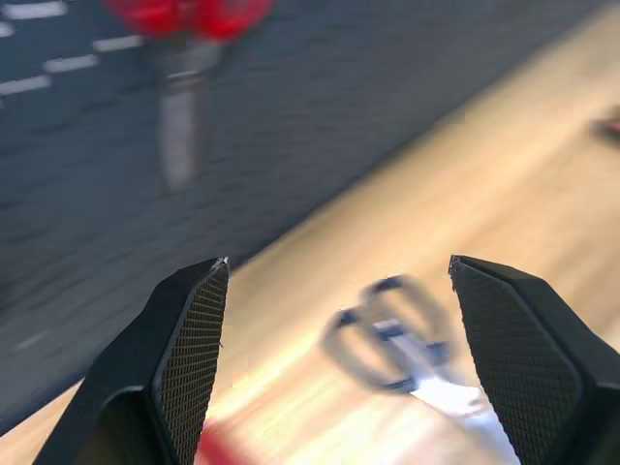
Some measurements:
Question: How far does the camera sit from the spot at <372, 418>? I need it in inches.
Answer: Somewhere near 10.2 in.

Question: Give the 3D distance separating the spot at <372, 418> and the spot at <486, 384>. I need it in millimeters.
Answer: Estimated: 196 mm.

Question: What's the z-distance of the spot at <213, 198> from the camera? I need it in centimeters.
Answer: Approximately 27.9 cm.

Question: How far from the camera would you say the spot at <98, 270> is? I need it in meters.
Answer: About 0.259 m from the camera.

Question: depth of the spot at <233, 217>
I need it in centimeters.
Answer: 30.4 cm or so.

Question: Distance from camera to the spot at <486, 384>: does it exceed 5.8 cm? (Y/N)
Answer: Y.

